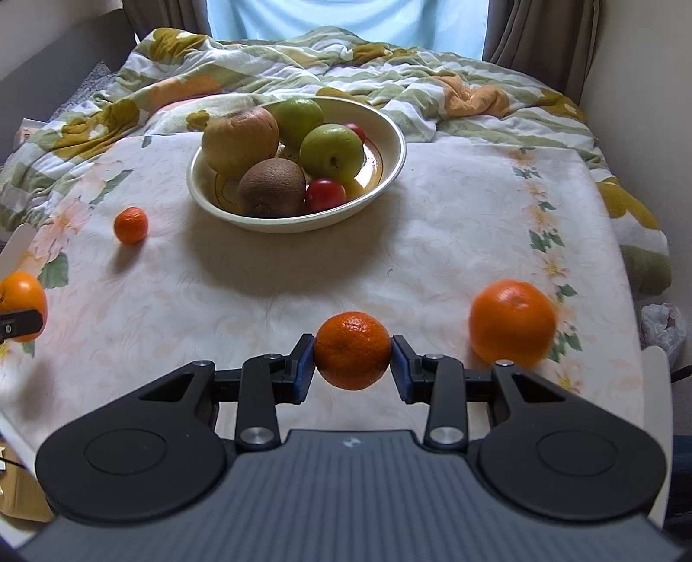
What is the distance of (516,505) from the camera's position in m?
0.036

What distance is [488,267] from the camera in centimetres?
23.1

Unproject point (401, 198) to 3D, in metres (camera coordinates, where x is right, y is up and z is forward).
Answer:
(0.044, 0.058, 0.272)

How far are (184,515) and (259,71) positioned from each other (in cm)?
99.8

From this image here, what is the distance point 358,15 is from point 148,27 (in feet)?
3.374

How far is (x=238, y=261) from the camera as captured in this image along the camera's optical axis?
237mm

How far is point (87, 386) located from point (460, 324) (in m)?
0.283

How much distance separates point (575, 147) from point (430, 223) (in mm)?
663

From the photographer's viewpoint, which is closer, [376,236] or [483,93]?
[376,236]

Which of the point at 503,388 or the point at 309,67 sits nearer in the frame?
the point at 503,388

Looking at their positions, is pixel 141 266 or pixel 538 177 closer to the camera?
pixel 141 266

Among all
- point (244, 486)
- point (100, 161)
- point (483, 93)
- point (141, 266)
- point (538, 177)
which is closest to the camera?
point (244, 486)

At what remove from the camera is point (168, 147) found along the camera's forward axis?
34.2 cm

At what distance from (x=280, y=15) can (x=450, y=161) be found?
4.655 feet

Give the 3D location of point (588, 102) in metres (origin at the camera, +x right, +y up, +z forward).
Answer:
(0.904, 0.620, 0.852)

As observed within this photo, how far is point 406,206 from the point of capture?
26.7cm

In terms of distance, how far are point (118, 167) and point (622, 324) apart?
0.566m

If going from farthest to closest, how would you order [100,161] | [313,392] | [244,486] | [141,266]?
[100,161] → [141,266] → [313,392] → [244,486]

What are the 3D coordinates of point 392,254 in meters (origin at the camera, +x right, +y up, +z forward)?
(0.032, 0.009, 0.239)

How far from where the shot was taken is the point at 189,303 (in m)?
0.216

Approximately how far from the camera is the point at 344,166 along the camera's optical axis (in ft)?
0.809

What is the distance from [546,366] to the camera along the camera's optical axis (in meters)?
0.184

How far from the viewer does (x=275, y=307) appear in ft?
0.706
